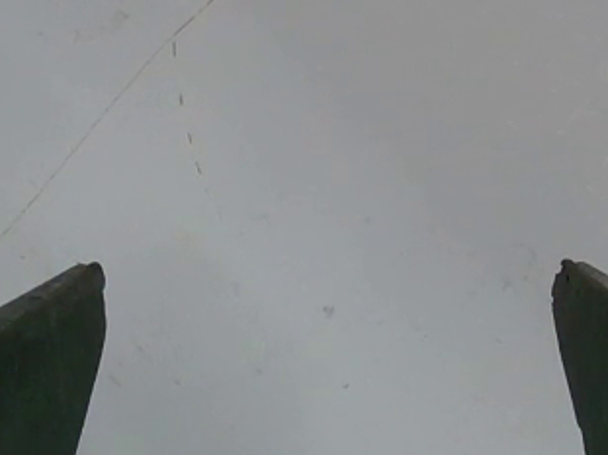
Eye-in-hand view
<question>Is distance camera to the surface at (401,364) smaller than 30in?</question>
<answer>Yes.</answer>
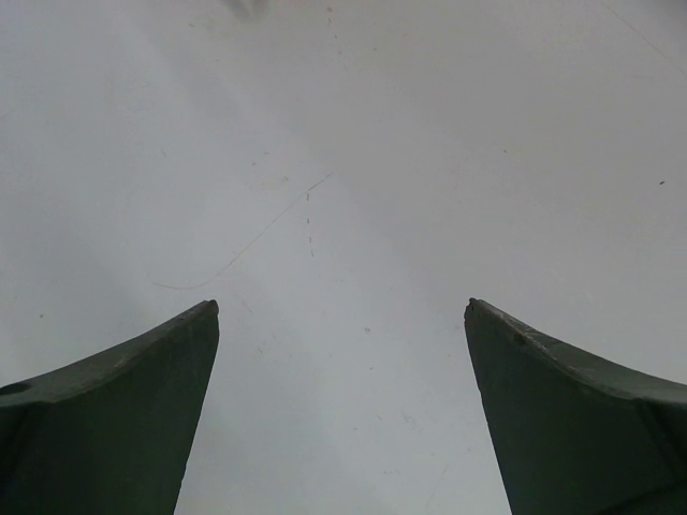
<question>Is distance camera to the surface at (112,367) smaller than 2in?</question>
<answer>No.</answer>
